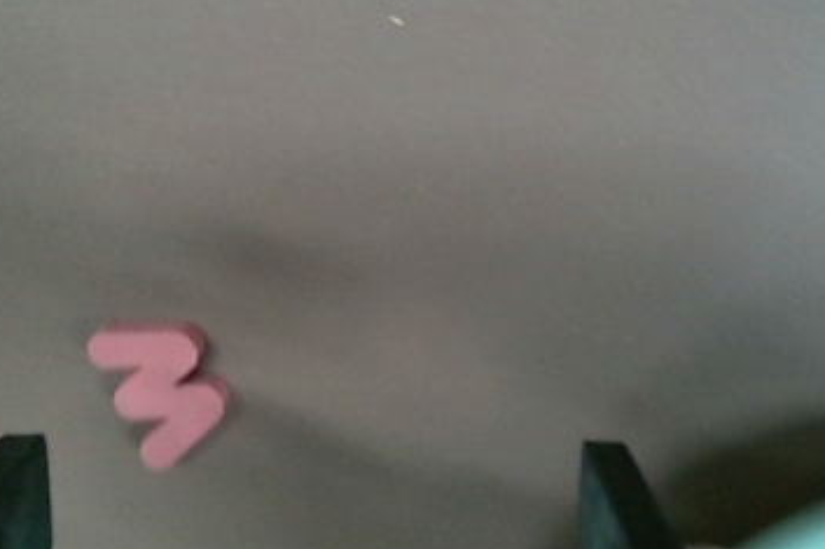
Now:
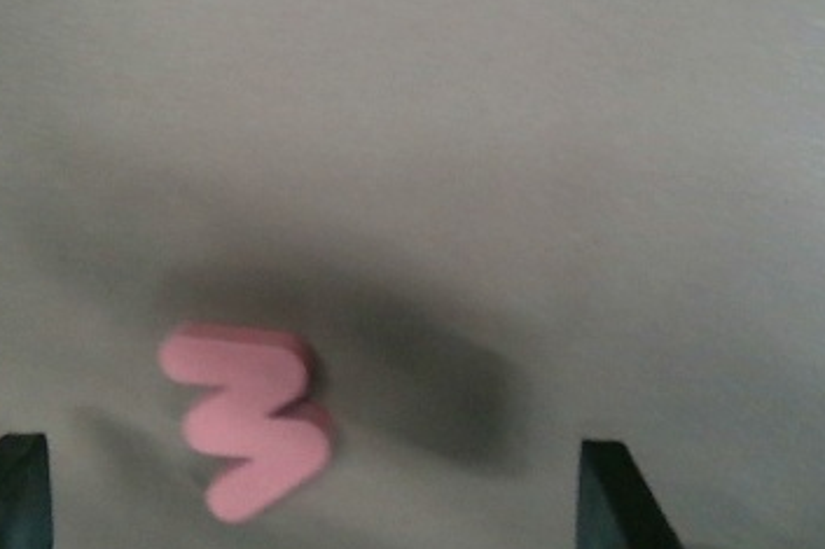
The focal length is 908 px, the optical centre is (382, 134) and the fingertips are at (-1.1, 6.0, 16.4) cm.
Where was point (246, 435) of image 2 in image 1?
[161, 401]
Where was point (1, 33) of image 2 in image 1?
out of view
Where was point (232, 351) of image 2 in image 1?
[142, 341]
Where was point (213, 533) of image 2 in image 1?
[147, 481]
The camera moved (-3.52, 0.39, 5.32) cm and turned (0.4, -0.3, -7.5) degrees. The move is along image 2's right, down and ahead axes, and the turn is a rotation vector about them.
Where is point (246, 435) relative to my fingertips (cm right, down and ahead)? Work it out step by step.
Match in image 1: (161, 401)
Lens distortion: small
Corrected for the turn = (161, 401) rotated by (-0.4, 0.3, 7.5) degrees = (132, 377)
Parallax in x = 132 - 246 = -114 px
Pixels from centre = 132 - 382 = -250 px
Depth = (focal length · move right - pixels from centre · move ahead) / parallax = (908 · (-3.52) - (-250) · 5.32) / (-114) = (-3196.16 - (-1330)) / (-114) = -1866.16 / (-114) = 16.4 cm
Right of the camera = (x - centre x) · depth / focal length = (246 - 382) · 16.4 / 908 = -2.5 cm
Down from the camera = (y - centre y) · depth / focal length = (435 - 134) · 16.4 / 908 = 5.4 cm
From the fingertips = (right, down, depth) - fingertips = (-2.5, 5.4, 16.4) - (-1.1, 6.0, 16.4) = (-1.4, -0.6, 0.0) cm
Between the fingers? yes
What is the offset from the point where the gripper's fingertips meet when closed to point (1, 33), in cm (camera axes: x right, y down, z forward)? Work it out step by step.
Match in image 1: out of view, so can't triangulate
Depth by eye ≈ 15.7 cm
Right of the camera = (x - centre x) · depth / focal length = (1 - 382) · 15.7 / 908 = -6.6 cm
Down from the camera = (y - centre y) · depth / focal length = (33 - 134) · 15.7 / 908 = -1.7 cm
From the fingertips = (right, down, depth) - fingertips = (-6.6, -1.7, 15.7) - (-1.1, 6.0, 16.4) = (-5.5, -7.7, -0.7) cm
Between the fingers? no
